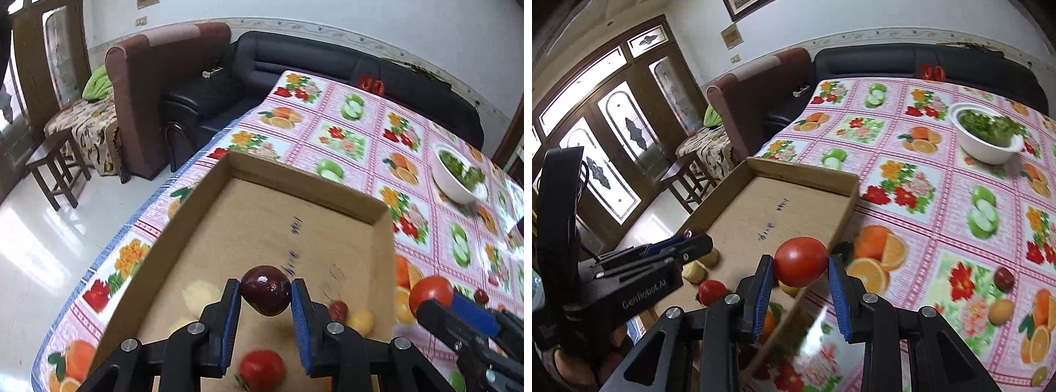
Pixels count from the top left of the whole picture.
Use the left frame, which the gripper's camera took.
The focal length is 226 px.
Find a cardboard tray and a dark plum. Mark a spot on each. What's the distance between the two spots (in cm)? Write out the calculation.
Cardboard tray: at (305, 185), depth ≈ 25.5 cm
Dark plum: at (265, 295), depth ≈ 11.1 cm
Gap across the image ≈ 9.5 cm
Depth gap = 25.5 - 11.1 = 14.4 cm
Total distance = √(gap across the image² + depth gap²) = √(9.5² + 14.4²) = 17.3 cm
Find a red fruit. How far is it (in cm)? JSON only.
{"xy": [262, 370], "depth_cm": 13.0}
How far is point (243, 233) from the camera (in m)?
0.230
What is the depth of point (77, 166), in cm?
130.8
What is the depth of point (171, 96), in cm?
101.5
